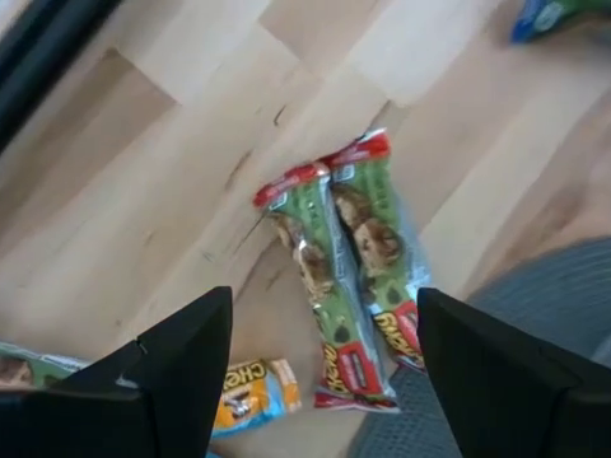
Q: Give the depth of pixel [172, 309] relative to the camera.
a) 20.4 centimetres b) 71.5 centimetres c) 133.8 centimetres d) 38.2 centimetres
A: a
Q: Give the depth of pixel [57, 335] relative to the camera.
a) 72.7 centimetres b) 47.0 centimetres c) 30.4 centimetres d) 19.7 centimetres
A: d
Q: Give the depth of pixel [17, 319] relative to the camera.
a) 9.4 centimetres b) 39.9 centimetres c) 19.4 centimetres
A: c
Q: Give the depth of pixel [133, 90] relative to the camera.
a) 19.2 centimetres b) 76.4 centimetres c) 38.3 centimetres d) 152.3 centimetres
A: a
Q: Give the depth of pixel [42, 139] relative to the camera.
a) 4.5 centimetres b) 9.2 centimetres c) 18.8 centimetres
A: c
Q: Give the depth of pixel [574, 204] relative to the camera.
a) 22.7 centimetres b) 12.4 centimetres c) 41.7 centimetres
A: a
